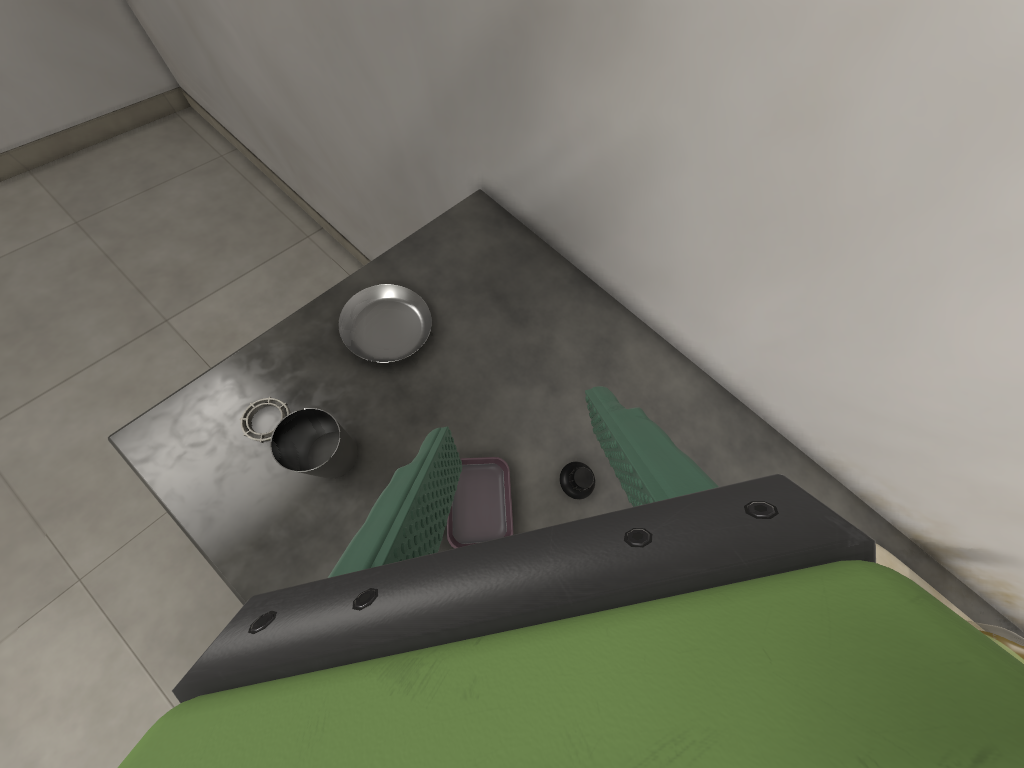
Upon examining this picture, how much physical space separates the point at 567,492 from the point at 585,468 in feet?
0.144

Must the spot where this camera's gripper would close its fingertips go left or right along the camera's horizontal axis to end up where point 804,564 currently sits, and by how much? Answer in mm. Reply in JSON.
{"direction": "right", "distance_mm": 36}

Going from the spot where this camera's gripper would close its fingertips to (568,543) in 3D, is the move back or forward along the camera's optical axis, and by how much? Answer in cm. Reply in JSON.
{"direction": "back", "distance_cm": 11.8}

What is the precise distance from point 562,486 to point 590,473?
0.147 ft

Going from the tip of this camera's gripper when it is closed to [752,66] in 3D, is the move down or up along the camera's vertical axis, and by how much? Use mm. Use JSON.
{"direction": "up", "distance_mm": 317}

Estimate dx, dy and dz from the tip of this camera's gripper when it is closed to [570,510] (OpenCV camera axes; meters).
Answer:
(0.077, 0.155, 0.331)

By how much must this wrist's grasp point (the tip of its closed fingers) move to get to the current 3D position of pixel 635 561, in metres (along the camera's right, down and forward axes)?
(0.015, 0.005, -0.126)

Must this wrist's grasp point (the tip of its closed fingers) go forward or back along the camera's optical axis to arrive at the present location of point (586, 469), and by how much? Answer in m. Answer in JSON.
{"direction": "forward", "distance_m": 0.325}

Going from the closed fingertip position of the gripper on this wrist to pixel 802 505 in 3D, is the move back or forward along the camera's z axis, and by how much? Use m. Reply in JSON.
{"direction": "back", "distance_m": 0.124}

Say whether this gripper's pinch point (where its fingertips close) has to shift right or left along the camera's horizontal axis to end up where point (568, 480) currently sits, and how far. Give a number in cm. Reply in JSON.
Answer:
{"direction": "right", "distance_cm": 7.5}

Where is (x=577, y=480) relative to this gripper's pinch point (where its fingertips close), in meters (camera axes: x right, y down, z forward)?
(0.085, 0.109, 0.318)

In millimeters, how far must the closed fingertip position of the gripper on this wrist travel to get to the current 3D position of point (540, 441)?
369

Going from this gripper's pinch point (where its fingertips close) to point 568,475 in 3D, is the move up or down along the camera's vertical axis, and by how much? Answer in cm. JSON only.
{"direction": "down", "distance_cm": 10.7}

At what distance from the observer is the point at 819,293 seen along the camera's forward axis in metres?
0.428

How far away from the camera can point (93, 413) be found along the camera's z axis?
1.200 meters

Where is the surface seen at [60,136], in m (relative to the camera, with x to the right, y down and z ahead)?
(-1.831, -1.003, 1.487)

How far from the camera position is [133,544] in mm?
1088

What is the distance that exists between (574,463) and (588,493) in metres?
0.045

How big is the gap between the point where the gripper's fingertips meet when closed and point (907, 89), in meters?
0.411

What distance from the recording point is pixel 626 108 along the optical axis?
0.437 meters
